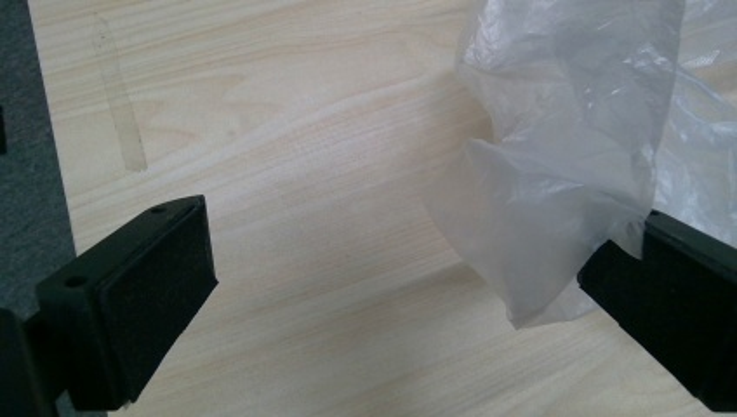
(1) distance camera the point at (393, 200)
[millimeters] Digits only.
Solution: 169
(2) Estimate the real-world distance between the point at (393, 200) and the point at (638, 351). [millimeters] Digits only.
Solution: 121
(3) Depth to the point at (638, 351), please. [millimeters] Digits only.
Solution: 156
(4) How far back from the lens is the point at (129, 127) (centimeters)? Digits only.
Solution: 17
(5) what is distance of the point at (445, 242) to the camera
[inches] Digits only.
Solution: 6
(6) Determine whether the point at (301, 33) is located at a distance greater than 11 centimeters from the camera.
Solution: yes
